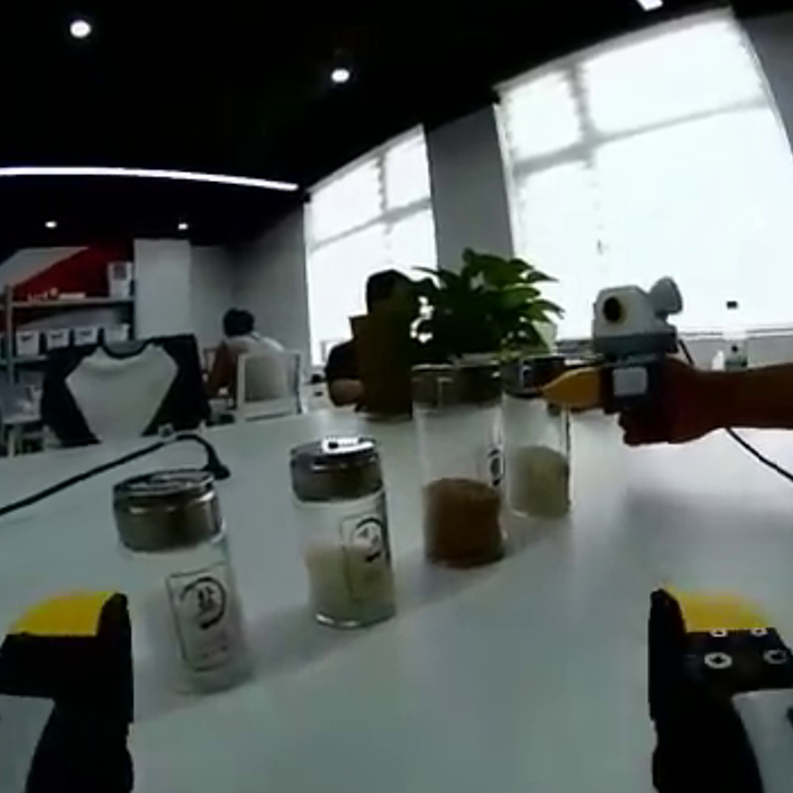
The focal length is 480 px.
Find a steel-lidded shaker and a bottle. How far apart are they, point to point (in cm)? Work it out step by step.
Steel-lidded shaker: at (336, 472), depth ≈ 20.8 cm
Bottle: at (456, 397), depth ≈ 26.8 cm
Difference across the image ≈ 6.9 cm
Depth difference = 26.8 - 20.8 = 6.0 cm
Total distance = √(difference across the image² + depth difference²) = √(6.9² + 6.0²) = 9.1 cm
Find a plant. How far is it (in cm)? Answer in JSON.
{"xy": [485, 307], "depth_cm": 98.6}
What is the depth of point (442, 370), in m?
0.271
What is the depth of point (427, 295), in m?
1.056
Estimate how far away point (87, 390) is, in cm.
103.4
